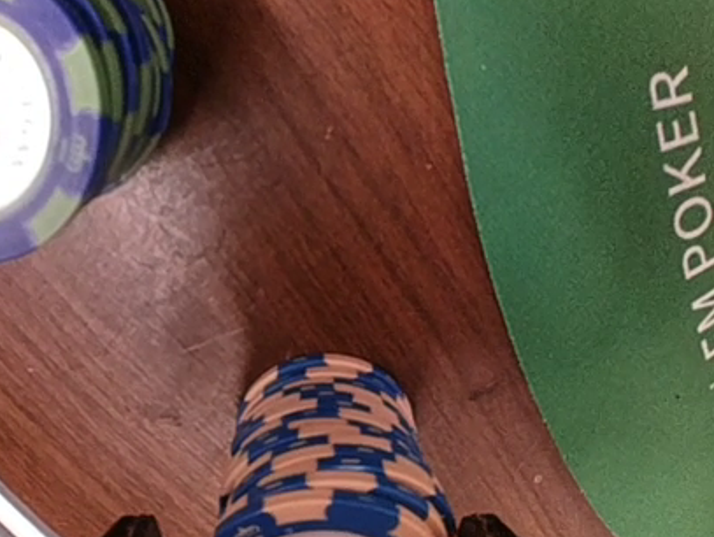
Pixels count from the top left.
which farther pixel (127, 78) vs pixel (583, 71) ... pixel (583, 71)
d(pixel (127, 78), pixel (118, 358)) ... 7.4 centimeters
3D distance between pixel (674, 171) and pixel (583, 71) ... 3.1 centimeters
